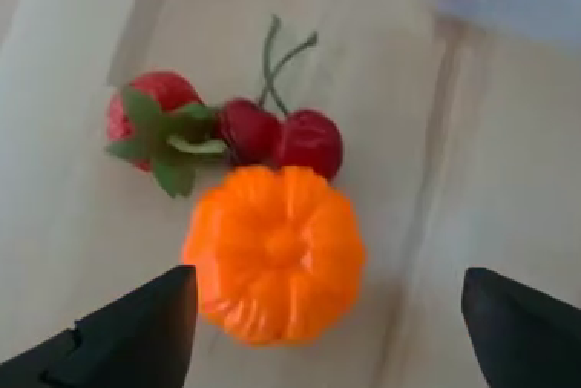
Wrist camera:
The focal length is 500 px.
Input: Would the gripper's fingertips be short of the strawberry @ (152,111) after a 30 millimetres push forward?
A. Yes
B. No
Output: A.
Input: Is the ribbed orange fruit @ (275,256) more than 10 millimetres distant from the gripper fingertips along a straight line?
A. No
B. Yes
Output: B.
Input: Horizontal direction for moving the strawberry @ (152,111) to the ribbed orange fruit @ (275,256)? (left/right)
A. right
B. left
Output: A.
Input: In this photo, would you say the strawberry @ (152,111) is down or up from the ribbed orange fruit @ (275,256)?
A. down
B. up
Output: B.
